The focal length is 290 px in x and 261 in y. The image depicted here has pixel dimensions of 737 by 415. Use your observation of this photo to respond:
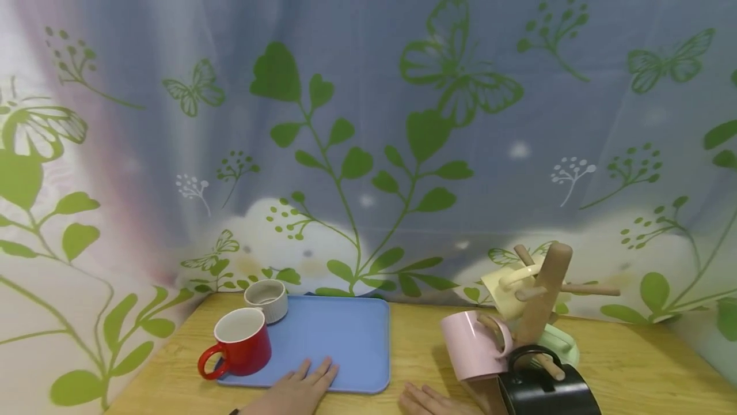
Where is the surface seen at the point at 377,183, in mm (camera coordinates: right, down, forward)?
(15, -43, 468)

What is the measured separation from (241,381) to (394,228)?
0.38 m

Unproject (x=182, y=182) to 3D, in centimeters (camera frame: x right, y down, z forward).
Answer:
(-29.3, -4.3, 45.6)

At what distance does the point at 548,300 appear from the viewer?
365 mm

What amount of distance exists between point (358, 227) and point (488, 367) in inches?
12.01

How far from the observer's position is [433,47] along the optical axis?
36.0cm

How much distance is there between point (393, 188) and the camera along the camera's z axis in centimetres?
47.0

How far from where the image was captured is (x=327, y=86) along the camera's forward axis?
40.4 cm

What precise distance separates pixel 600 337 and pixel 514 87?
56.2 cm

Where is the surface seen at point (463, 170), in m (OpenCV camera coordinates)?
(0.145, -0.063, 0.444)

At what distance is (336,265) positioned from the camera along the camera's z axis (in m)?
0.60

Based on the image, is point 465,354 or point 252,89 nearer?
point 252,89

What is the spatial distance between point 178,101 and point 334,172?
23.7cm

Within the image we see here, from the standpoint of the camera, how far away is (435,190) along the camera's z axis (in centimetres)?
46.7

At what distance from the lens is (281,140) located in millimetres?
458

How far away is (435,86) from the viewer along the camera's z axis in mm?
383

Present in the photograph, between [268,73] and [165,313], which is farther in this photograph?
[165,313]

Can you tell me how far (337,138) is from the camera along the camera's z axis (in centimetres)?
43.8

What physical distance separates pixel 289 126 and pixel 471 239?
1.223 ft

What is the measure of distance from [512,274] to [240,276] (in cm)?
55.7

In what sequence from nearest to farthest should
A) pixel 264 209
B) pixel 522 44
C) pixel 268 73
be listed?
pixel 522 44
pixel 268 73
pixel 264 209

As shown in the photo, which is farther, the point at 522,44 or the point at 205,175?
the point at 205,175

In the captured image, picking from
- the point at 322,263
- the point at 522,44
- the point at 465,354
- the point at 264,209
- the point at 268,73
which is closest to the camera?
the point at 522,44
